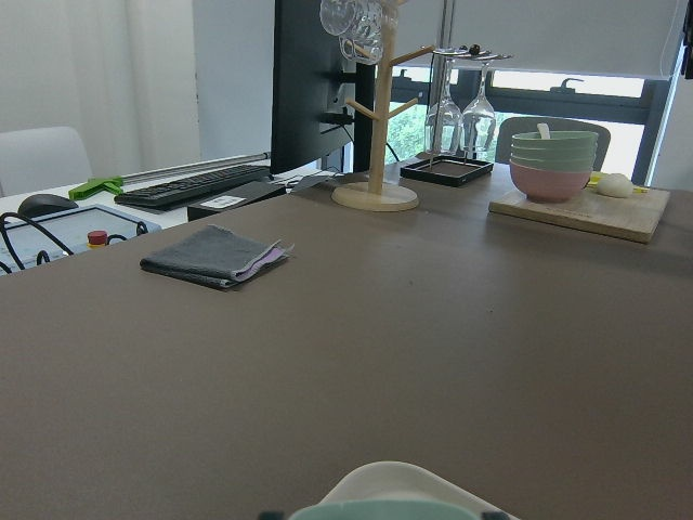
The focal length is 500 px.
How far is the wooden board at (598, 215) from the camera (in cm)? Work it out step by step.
Real size ≈ 23.9 cm
Edges: (503, 214), (659, 216)
Apparent size = √((659 - 503)² + (216 - 214)²) = 156 px
Depth = focal length × real size / apparent size = 500 × 23.9 / 156 = 76.6 cm
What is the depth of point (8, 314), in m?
0.45
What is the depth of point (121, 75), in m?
2.34
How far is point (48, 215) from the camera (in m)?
0.92
